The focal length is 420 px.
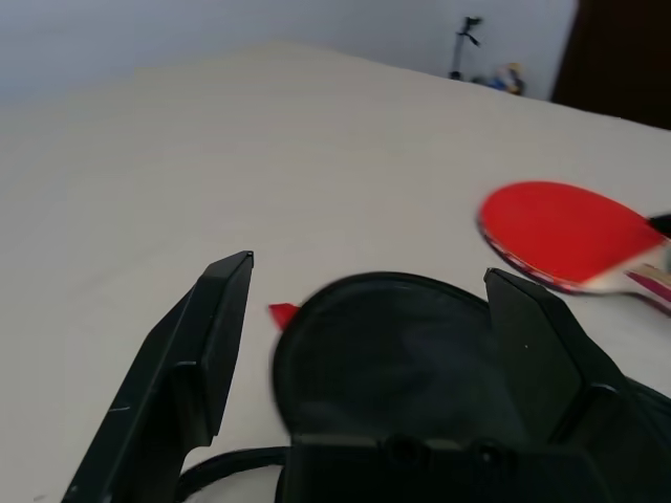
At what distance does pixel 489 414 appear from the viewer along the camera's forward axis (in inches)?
10.58

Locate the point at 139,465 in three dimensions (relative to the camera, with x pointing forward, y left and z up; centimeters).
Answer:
(6.5, 3.1, -3.3)

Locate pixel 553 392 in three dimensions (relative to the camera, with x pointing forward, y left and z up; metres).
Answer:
(0.089, -0.046, -0.030)

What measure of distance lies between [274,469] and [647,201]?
465mm

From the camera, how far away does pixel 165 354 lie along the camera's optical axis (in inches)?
3.13

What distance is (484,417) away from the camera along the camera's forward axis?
0.267m

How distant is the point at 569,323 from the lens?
0.094 m

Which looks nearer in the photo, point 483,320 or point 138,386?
point 138,386

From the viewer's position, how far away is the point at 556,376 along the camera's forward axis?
88 millimetres

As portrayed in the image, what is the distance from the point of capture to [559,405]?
0.086m

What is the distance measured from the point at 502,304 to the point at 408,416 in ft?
0.576

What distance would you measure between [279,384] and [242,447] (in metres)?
0.047

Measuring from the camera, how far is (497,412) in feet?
0.885

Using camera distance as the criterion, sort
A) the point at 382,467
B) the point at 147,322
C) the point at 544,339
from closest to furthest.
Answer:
the point at 382,467, the point at 544,339, the point at 147,322

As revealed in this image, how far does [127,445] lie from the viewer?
0.205 ft

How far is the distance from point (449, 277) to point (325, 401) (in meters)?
0.161

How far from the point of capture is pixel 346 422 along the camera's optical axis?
265 millimetres

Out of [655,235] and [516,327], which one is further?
[655,235]

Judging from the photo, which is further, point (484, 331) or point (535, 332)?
point (484, 331)

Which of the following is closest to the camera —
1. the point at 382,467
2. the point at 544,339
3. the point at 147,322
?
the point at 382,467

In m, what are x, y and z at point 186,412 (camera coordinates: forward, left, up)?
(0.082, 0.030, -0.031)

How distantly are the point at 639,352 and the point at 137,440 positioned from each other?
358 mm

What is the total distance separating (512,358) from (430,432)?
0.568 feet
